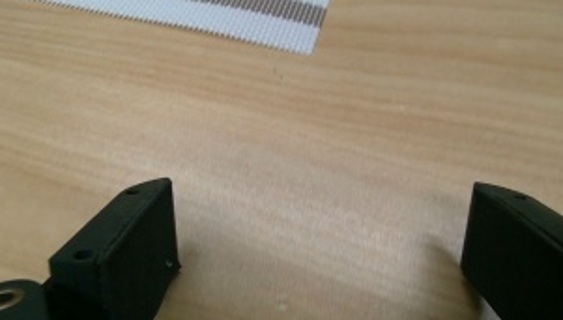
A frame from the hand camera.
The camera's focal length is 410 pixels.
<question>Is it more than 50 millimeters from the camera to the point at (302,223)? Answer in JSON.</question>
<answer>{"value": true}</answer>
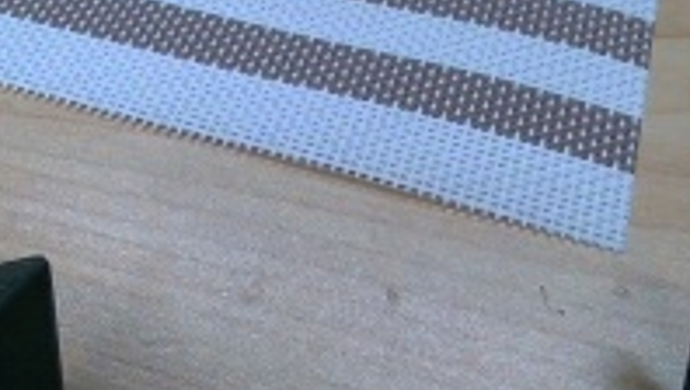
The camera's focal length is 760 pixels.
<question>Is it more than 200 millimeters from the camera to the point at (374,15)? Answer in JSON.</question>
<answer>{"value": false}</answer>
